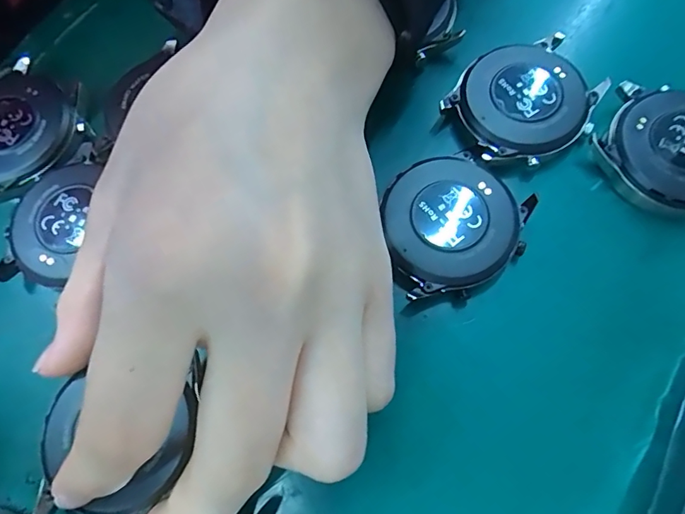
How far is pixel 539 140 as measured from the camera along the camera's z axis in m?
0.15

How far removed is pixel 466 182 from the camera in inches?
5.90

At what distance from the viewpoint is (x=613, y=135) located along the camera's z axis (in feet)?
0.51

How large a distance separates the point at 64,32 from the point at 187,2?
73 mm

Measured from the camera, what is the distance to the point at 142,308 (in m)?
0.09

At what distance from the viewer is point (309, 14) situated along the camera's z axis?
126 mm

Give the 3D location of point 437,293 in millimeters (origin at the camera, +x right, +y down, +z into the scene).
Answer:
(29, 11, 142)

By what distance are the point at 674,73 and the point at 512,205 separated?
7.9 cm

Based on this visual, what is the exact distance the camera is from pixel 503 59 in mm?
166

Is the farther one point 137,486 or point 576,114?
point 576,114

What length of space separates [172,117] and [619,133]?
144 mm

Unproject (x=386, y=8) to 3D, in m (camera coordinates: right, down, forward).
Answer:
(0.013, -0.074, 0.137)

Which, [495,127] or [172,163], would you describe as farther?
[495,127]

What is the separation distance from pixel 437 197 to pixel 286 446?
0.09m

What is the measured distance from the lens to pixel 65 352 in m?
0.13

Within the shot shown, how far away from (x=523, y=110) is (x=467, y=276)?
0.06m

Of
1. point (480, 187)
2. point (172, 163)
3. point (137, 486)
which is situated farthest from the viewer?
point (480, 187)

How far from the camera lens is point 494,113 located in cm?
15.7

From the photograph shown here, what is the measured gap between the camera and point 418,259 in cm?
14.3

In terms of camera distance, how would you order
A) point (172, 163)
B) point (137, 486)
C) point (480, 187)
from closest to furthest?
point (172, 163)
point (137, 486)
point (480, 187)

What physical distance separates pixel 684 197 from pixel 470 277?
73 millimetres

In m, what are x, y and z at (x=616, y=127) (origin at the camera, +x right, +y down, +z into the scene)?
(0.096, -0.045, 0.159)

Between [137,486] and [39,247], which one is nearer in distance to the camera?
[137,486]
